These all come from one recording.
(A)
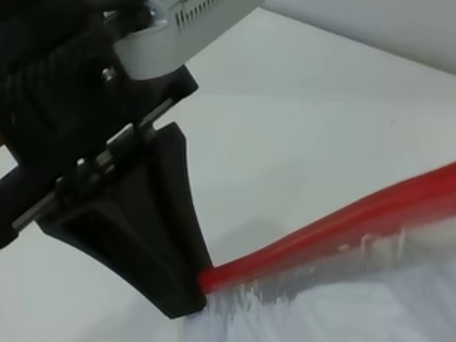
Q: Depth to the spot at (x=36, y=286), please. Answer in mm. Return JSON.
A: {"estimate_mm": 630}
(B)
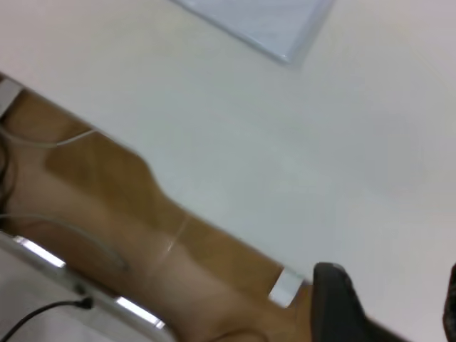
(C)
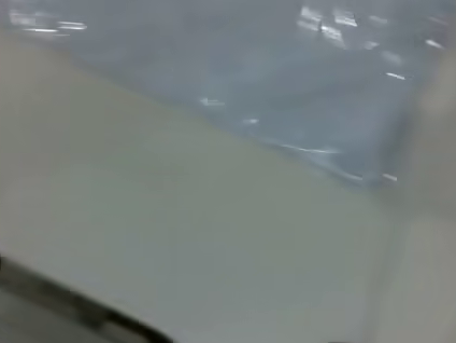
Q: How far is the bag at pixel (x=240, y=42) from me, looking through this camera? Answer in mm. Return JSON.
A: {"estimate_mm": 425}
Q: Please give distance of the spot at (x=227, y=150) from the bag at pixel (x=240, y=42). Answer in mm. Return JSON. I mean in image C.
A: {"estimate_mm": 71}
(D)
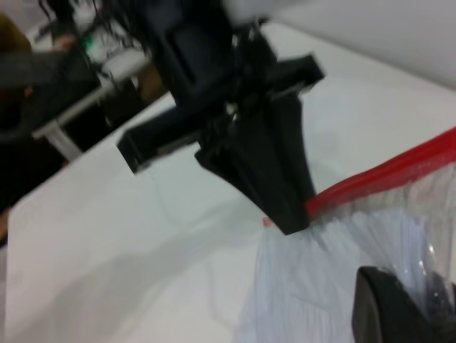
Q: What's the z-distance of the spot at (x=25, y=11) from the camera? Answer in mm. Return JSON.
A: {"estimate_mm": 1527}
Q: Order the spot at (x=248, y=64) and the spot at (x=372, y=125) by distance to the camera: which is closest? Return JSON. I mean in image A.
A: {"estimate": "spot at (x=372, y=125)"}
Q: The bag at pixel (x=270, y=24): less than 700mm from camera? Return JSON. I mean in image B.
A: {"estimate": true}
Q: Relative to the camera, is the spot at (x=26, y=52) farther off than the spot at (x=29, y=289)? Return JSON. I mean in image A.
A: {"estimate": false}
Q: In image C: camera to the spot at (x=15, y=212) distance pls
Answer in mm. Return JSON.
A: {"estimate_mm": 486}
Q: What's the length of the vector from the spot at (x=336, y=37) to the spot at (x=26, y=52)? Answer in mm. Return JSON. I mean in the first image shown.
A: {"estimate_mm": 430}
